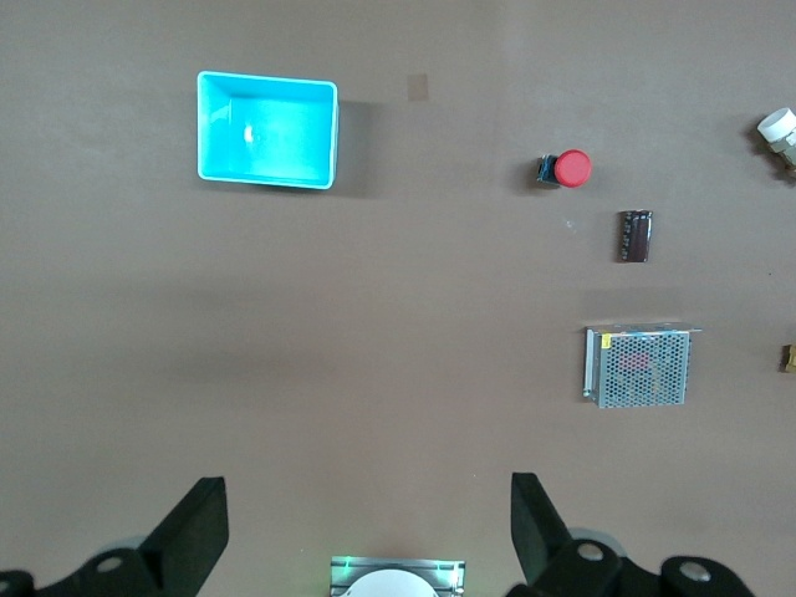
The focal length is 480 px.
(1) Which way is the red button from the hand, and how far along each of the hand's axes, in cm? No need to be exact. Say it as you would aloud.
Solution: right nineteen centimetres; up eighteen centimetres; forward thirty-six centimetres
